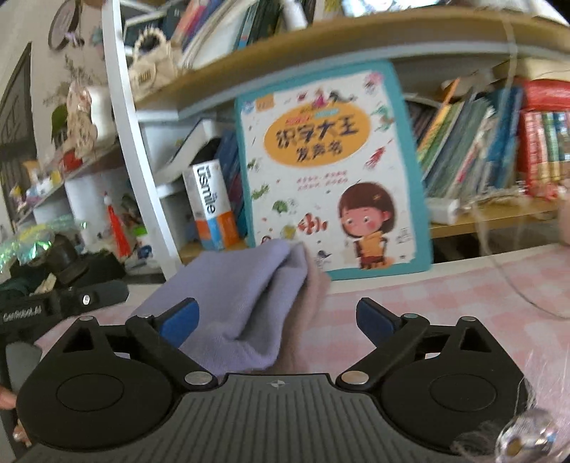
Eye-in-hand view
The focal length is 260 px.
- depth separation the point at x=332, y=346 to the point at x=253, y=276: 3.8 centimeters
- the point at x=151, y=140 range from camera: 45.1 centimeters
- distance the point at x=177, y=98 to the point at x=193, y=60: 12.1 centimeters
- nearer item, the point at x=177, y=98 vs the point at x=193, y=60: the point at x=193, y=60
